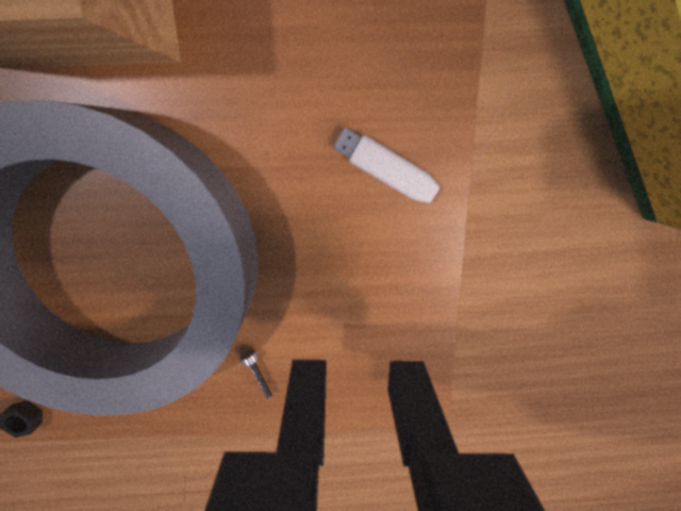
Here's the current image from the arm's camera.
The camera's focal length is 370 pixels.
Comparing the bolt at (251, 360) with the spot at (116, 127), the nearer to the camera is the spot at (116, 127).
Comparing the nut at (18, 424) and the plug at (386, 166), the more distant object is the nut.
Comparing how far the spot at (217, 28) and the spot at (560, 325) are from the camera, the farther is the spot at (560, 325).
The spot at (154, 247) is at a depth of 14.2 cm.
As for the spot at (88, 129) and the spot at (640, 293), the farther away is the spot at (640, 293).
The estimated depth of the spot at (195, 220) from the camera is 11.5 cm.
